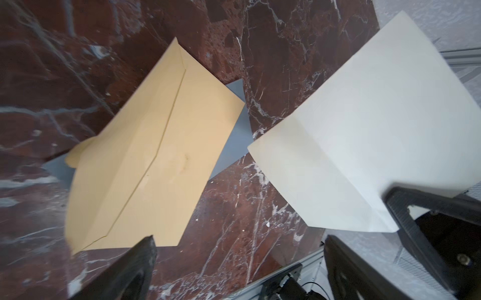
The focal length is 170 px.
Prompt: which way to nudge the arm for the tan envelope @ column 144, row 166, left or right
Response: Left.

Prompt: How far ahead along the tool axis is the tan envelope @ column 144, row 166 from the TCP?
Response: 9.9 cm from the fingertips.

